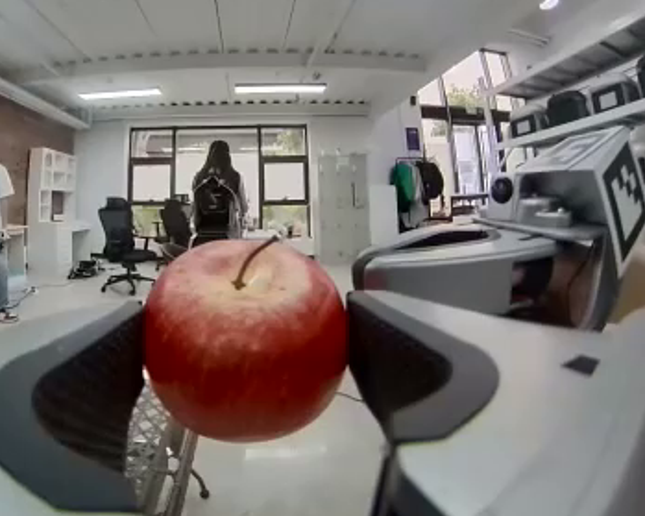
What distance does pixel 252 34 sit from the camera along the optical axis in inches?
81.82

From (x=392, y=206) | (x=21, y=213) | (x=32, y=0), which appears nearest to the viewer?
(x=32, y=0)

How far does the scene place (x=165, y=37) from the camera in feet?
5.986

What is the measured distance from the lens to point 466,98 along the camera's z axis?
534.9 cm

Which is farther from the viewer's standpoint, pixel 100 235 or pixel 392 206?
pixel 392 206

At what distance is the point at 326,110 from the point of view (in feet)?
14.766

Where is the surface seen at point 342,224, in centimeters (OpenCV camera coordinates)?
(34.1, -53.6, 471.0)

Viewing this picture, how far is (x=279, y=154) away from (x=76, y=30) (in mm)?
3597

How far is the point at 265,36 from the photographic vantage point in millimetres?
2156

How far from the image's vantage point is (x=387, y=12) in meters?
1.971

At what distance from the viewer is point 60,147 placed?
2895 millimetres

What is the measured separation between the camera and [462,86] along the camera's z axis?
5249mm

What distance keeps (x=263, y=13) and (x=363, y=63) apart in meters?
1.443

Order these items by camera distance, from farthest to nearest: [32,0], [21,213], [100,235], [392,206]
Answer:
[392,206], [100,235], [21,213], [32,0]

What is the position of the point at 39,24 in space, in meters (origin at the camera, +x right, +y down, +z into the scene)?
(-2.464, -1.954, 1.004)

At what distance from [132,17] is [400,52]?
3.038 m

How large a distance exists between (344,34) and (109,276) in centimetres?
382.7

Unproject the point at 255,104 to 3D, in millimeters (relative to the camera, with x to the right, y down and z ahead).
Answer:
(-1041, -2596, 4145)

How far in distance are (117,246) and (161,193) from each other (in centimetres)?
165.3

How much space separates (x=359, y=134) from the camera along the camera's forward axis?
484.0 cm

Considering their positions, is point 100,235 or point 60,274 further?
point 100,235

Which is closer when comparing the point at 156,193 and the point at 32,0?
the point at 32,0

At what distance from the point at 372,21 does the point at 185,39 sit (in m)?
1.931
